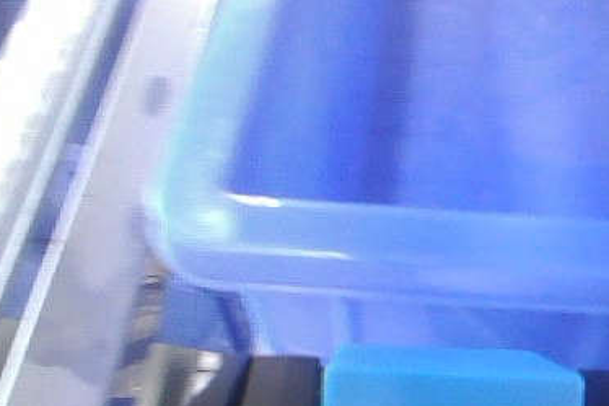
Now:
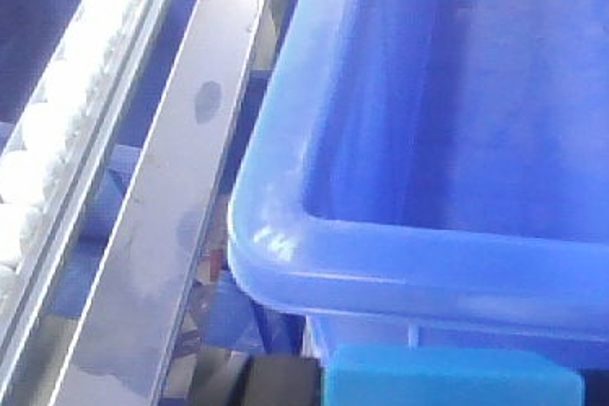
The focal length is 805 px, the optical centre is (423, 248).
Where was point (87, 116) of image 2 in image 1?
[42, 115]
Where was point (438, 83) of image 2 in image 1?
[390, 76]
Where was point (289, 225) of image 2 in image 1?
[215, 203]
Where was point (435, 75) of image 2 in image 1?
[386, 68]
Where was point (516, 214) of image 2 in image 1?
[466, 201]
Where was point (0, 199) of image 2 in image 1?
out of view
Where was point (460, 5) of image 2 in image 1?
out of view
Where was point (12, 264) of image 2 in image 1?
out of view
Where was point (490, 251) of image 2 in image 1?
[411, 223]
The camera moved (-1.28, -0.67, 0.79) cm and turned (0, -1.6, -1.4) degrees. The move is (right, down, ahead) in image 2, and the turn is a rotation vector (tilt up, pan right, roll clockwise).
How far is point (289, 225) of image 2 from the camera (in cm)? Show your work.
Same point in image 1: (215, 203)
Lens distortion: small
With the camera's turn undone = (215, 203) rotated by (0, 1.6, 1.4) degrees = (240, 199)
Parallax in x = 240 - 289 = -49 px
Pixels from centre = 240 - 423 = -183 px
Depth = (focal length · move right - pixels from centre · move ahead) / parallax = (805 · (-1.28) - (-183) · 0.79) / (-49) = (-1030.4 - (-144.57)) / (-49) = -885.83 / (-49) = 18.1 cm
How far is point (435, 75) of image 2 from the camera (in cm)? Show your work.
Same point in image 1: (386, 68)
Lens distortion: small
With the camera's turn undone = (386, 68) rotated by (0, 1.6, 1.4) degrees = (413, 68)
Parallax in x = 413 - 435 = -22 px
Pixels from centre = 413 - 423 = -10 px
Depth = (focal length · move right - pixels from centre · move ahead) / parallax = (805 · (-1.28) - (-10) · 0.79) / (-22) = (-1030.4 - (-7.9)) / (-22) = -1022.5 / (-22) = 46.5 cm
